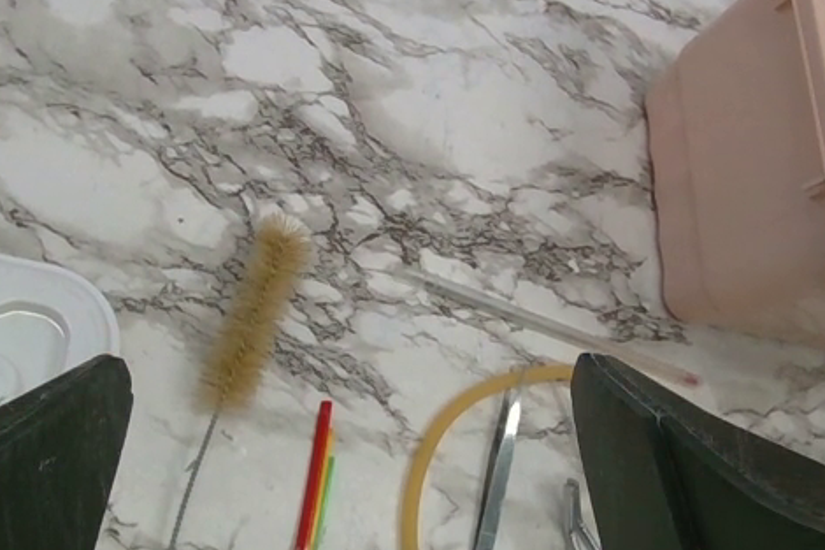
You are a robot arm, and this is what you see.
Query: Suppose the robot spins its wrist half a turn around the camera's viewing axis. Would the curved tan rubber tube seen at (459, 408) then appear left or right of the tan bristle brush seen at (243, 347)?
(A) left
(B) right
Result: A
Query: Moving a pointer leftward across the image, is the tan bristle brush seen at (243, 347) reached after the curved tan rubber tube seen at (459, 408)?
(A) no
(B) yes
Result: B
